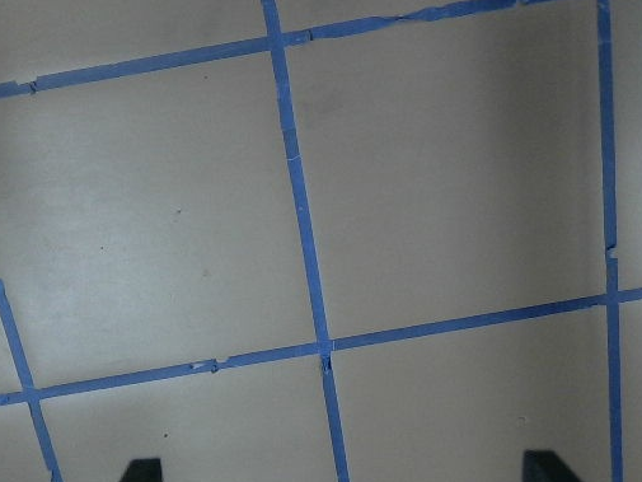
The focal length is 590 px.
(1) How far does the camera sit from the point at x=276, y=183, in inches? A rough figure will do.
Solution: 18 inches
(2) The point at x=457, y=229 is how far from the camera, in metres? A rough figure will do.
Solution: 0.47 metres
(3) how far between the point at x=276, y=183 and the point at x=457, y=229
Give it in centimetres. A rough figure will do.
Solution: 15 centimetres
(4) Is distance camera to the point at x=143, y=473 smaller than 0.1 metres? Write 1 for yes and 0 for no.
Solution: 0
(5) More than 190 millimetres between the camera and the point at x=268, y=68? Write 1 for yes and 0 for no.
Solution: 1
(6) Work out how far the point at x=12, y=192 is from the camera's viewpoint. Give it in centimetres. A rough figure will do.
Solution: 44 centimetres
